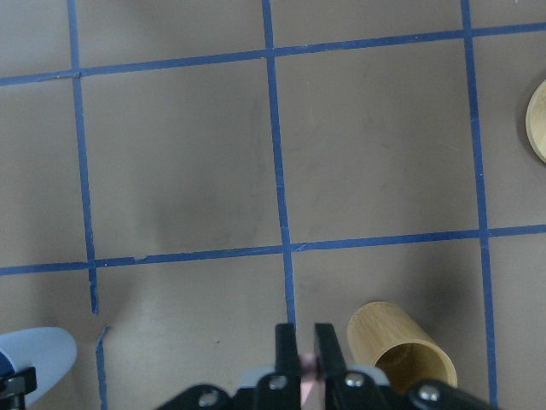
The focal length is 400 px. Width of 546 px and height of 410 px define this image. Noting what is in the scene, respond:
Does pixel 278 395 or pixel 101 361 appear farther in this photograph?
pixel 101 361

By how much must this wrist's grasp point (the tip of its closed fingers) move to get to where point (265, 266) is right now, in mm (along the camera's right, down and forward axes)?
(-23, 17, 327)

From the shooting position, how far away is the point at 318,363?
5.45 inches

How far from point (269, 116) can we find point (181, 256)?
20.3cm

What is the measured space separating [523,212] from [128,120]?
1.610 feet

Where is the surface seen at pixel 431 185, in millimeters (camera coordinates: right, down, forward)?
(187, -23, 475)

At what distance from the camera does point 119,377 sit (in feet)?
1.64

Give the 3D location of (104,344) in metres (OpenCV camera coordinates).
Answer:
(-0.215, 0.176, 0.499)

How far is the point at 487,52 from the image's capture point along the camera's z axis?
1.536 feet

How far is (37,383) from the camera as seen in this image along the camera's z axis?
0.38 metres

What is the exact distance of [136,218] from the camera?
493 mm

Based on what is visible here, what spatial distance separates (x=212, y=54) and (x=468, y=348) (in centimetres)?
47.3

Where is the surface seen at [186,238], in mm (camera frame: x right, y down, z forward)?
(-109, 42, 491)

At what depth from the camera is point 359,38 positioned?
0.47 metres

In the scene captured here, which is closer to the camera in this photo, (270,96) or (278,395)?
(278,395)

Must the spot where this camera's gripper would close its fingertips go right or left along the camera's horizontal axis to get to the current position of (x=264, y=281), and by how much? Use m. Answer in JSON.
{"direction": "left", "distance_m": 0.025}

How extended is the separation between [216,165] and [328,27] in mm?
213

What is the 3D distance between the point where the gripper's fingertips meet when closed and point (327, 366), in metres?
0.04

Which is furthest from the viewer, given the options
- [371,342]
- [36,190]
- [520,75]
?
[36,190]

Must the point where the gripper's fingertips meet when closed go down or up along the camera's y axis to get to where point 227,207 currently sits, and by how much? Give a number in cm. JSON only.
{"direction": "up", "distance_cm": 5.5}

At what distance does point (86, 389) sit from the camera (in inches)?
19.76

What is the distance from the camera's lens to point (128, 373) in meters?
0.50

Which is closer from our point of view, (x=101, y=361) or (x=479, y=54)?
(x=479, y=54)

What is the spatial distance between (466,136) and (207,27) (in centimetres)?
33.7

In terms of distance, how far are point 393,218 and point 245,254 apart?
0.18m

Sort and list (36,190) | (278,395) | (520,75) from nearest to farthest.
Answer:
(278,395), (520,75), (36,190)

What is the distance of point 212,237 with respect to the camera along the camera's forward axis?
0.49m
